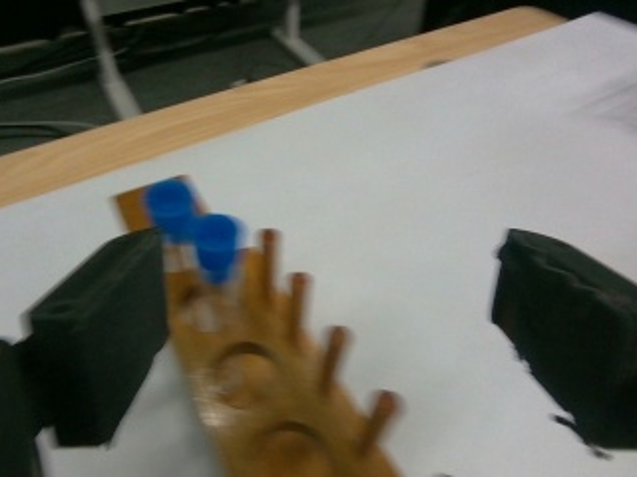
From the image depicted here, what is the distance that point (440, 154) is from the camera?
1.206 feet

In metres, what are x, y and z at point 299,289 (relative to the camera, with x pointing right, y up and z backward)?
(-0.008, -0.022, -0.186)

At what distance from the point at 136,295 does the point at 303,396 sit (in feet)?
0.477

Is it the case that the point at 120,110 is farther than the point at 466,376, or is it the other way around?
the point at 120,110

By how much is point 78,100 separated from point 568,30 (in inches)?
59.72

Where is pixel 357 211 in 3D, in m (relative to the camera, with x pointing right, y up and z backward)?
(0.028, 0.019, -0.316)

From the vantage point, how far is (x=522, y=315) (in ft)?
0.281

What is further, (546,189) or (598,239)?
(546,189)

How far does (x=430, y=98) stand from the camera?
0.427m

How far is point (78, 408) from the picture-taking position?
0.064m

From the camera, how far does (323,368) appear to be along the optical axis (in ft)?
0.613

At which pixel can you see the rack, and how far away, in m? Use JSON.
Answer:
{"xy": [287, 396], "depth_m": 0.205}

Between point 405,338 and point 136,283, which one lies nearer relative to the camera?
point 136,283

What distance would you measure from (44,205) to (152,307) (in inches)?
10.86

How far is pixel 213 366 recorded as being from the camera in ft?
0.694

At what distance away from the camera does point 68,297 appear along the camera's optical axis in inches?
2.58

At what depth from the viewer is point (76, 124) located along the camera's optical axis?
1.391 meters

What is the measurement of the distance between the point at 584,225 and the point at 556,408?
0.150m

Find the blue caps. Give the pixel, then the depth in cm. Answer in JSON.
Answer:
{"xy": [198, 233], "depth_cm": 13.3}
